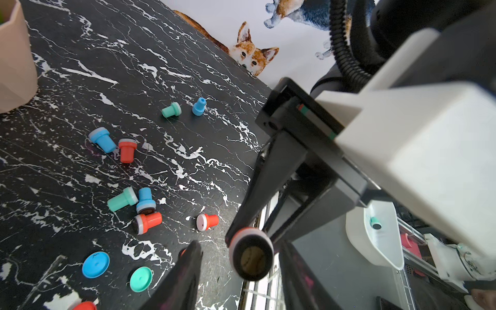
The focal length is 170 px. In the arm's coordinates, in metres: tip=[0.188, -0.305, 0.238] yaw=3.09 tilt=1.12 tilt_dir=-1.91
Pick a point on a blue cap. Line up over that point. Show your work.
Blue cap: pixel (95, 265)
Going straight down, the gripper lands at: (242, 249)
Offset right in the picture ≈ -0.086 m
Offset up in the picture ≈ -0.002 m
Picture right, in the arm's axes = (cos(yaw), sin(yaw)) = (cos(3.09), sin(3.09)) = (-0.999, 0.052)
Picture up, in the arm's axes = (-sin(yaw), cos(yaw)) = (-0.052, -0.999)
Move = offset right × picture right + offset up × picture up = -0.086 × (-0.999, 0.052) + (-0.002) × (-0.052, -0.999) = (0.086, -0.002) m
Goal = tip + move = (0.188, -0.305) + (0.086, -0.002) = (0.274, -0.307) m
Length of the move = √(0.086² + (-0.002)²) = 0.086 m
Lined up before moving (within 0.02 m)? 0.086 ≥ 0.02, so no
